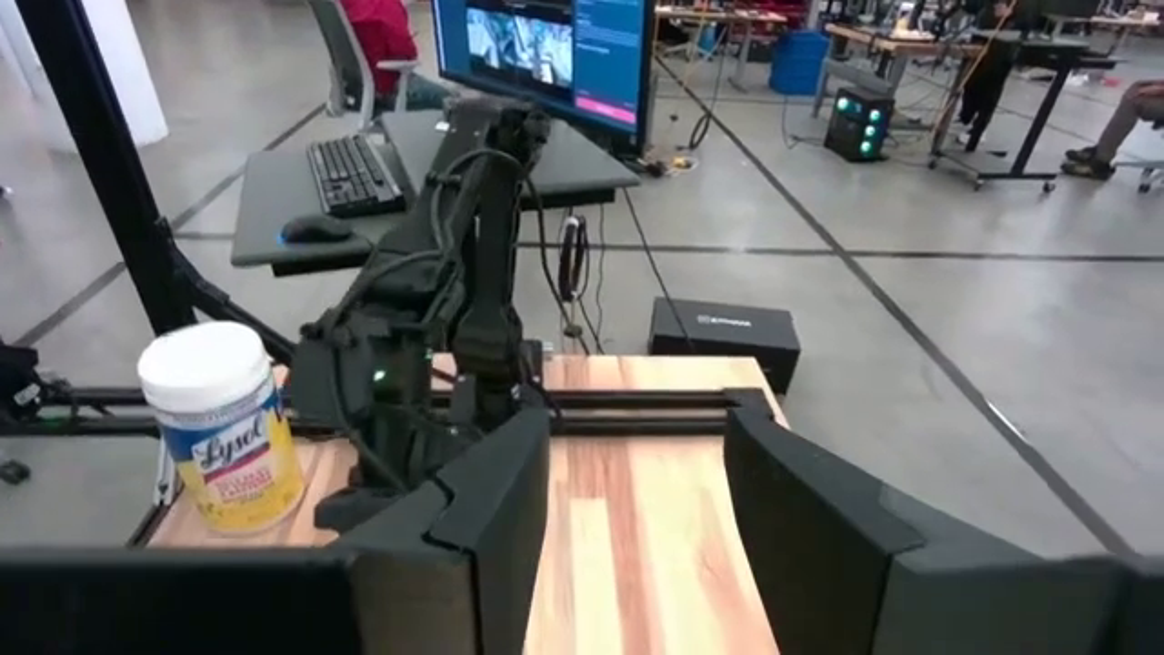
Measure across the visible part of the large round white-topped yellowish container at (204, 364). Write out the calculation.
Real size ≈ 22.6 cm
Edge pixels: (190, 328), (257, 530)
Apparent size = √((257 - 190)² + (530 - 328)²) = 213 px
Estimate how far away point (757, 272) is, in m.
3.108
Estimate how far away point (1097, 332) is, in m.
2.818
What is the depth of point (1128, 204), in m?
4.230
